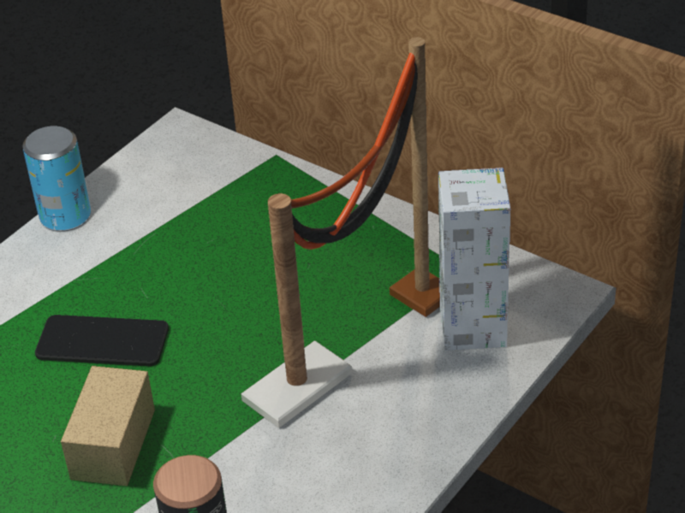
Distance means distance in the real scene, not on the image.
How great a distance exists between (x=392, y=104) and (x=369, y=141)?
533 millimetres

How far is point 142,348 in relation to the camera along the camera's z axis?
182.2 cm

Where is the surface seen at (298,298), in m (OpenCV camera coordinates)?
(-0.047, 0.045, 1.676)

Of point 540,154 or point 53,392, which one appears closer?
point 53,392

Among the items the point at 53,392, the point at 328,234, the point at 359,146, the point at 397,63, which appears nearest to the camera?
the point at 328,234

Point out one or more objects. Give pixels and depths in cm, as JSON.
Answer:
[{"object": "phone", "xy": [102, 340], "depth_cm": 183.5}]

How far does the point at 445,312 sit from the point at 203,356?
28.5 cm

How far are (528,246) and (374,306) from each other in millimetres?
337

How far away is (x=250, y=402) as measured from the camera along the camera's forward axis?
174.7cm

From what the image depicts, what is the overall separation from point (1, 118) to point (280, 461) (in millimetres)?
1759

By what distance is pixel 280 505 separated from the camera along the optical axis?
1.649 metres

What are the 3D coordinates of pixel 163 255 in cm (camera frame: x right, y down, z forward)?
(-22.1, -0.2, 195.5)

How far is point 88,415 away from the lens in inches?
65.86

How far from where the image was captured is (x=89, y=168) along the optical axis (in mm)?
3116

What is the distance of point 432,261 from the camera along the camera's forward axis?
192.2 cm

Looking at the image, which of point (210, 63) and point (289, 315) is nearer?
point (289, 315)

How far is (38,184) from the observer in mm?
1951

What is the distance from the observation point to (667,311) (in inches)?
80.64
